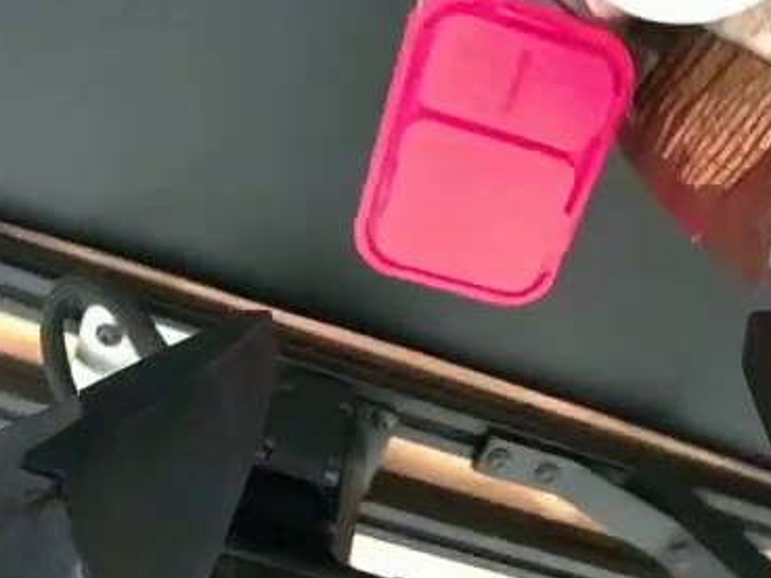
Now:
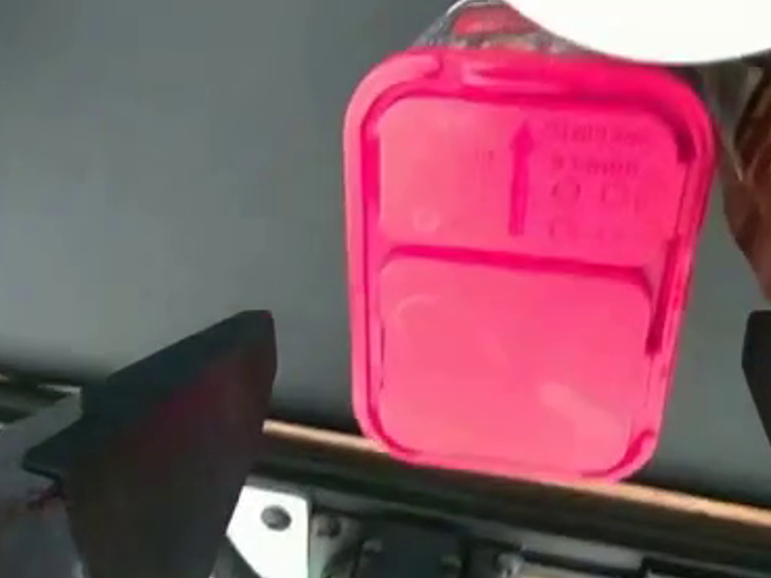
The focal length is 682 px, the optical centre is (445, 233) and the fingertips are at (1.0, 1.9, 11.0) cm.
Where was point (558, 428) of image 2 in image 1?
[499, 254]
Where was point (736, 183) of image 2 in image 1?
[630, 124]
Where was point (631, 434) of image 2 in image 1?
[539, 271]
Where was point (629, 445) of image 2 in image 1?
[536, 278]
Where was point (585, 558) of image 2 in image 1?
[443, 422]
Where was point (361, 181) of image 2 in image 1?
[410, 61]
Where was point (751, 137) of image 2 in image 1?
[646, 94]
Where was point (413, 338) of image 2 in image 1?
[419, 176]
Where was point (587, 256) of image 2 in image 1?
[544, 140]
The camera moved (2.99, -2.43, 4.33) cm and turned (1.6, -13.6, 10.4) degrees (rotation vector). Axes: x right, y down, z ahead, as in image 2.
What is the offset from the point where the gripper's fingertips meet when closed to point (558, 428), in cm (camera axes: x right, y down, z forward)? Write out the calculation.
Same point in image 1: (499, 254)
Lens distortion: small
Corrected for the turn = (499, 254) rotated by (-1.6, 13.6, -10.4) degrees = (672, 249)
Parallax in y = 249 - 428 = -179 px
Pixels from centre = 249 - 233 = 16 px
Depth = (focal length * move down - pixels from centre * move ahead) / parallax = (682 * (-2.43) - 16 * 4.33) / (-179) = (-1657.26 - 69.28) / (-179) = -1726.54 / (-179) = 9.6 cm
Right of the camera = (x - centre x) * depth / focal length = (558 - 445) * 9.6 / 682 = 1.6 cm
Down from the camera = (y - centre y) * depth / focal length = (428 - 233) * 9.6 / 682 = 2.7 cm
Offset = (right, down, depth) - fingertips = (1.6, 2.7, 9.6) - (1.0, 1.9, 11.0) = (0.6, 0.8, -1.4) cm
If I closed now, would that point be between the fingertips? yes
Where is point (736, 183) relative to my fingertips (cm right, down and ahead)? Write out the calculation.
Same point in image 1: (630, 124)
Lens distortion: small
Corrected for the turn = (630, 124) rotated by (-1.6, 13.6, -10.4) degrees = (793, 84)
Parallax in y = 84 - 183 = -99 px
Pixels from centre = 84 - 233 = -149 px
Depth = (focal length * move down - pixels from centre * move ahead) / parallax = (682 * (-2.43) - (-149) * 4.33) / (-99) = (-1657.26 - (-645.17)) / (-99) = -1012.09 / (-99) = 10.2 cm
Right of the camera = (x - centre x) * depth / focal length = (736 - 445) * 10.2 / 682 = 4.4 cm
Down from the camera = (y - centre y) * depth / focal length = (183 - 233) * 10.2 / 682 = -0.7 cm
Offset = (right, down, depth) - fingertips = (4.4, -0.7, 10.2) - (1.0, 1.9, 11.0) = (3.4, -2.6, -0.8) cm
If I closed now, would that point be between the fingertips? no
